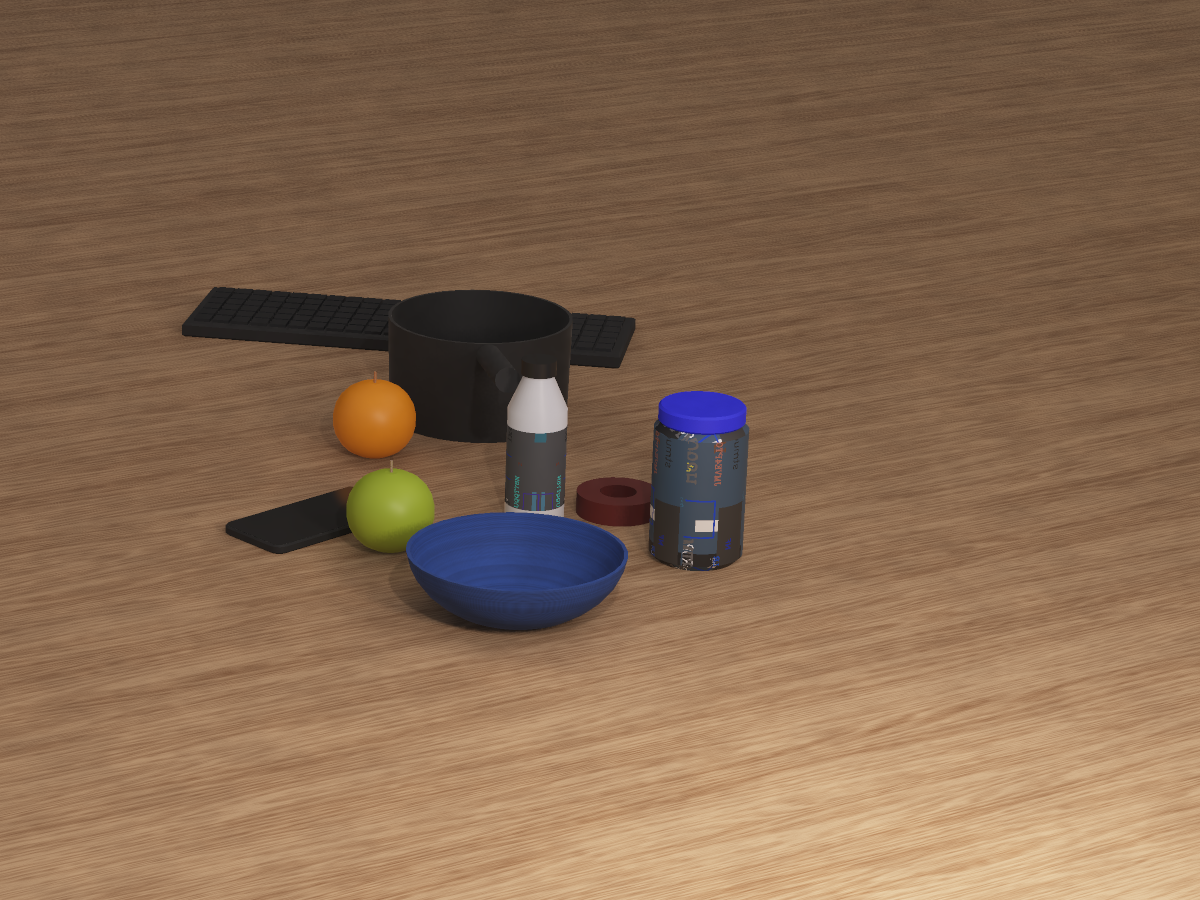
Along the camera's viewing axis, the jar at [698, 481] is 9 feet out.
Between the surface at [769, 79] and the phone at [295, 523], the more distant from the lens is the surface at [769, 79].
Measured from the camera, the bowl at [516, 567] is 9 feet away.
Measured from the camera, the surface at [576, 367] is 11 feet away.
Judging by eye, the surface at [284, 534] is 10 feet from the camera.
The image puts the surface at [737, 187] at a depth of 13 feet.
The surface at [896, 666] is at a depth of 9 feet.
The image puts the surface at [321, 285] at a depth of 12 feet.
